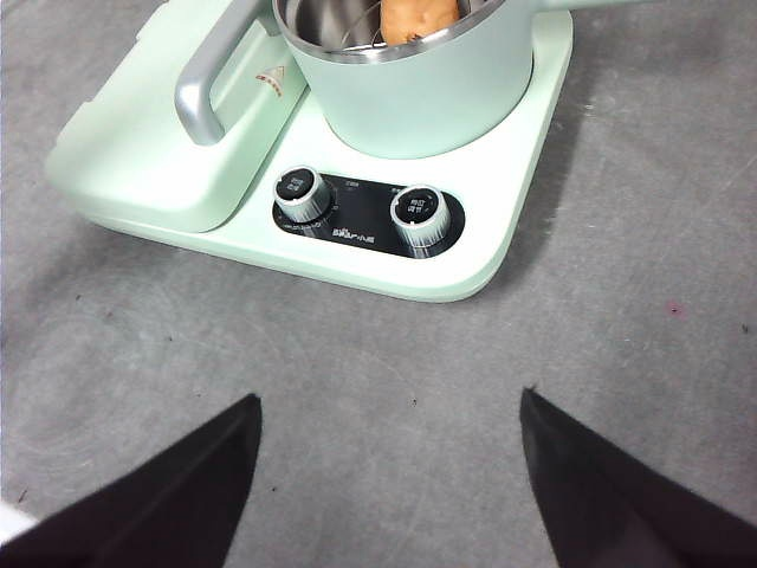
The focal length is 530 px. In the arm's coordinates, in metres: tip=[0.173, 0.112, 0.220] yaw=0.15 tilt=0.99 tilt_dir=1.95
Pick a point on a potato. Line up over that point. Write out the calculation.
Potato: at (416, 18)
Going straight down, the gripper lands at: (509, 537)
Error right in the picture ≈ -0.008 m
Error up in the picture ≈ 0.271 m
Picture right, in the arm's axes = (cos(yaw), sin(yaw)) = (cos(0.15), sin(0.15)) = (0.989, 0.149)
Picture up, in the arm's axes = (-sin(yaw), cos(yaw)) = (-0.149, 0.989)
Move = error right · picture right + error up · picture up = -0.008 · (0.989, 0.149) + 0.271 · (-0.149, 0.989) = (-0.048, 0.267) m
Target = tip + move = (0.173, 0.112) + (-0.048, 0.267) = (0.125, 0.379) m
Length of the move = √((-0.048)² + 0.267²) = 0.271 m
Already lined up (within 0.02 m)? 0.271 ≥ 0.02, so no
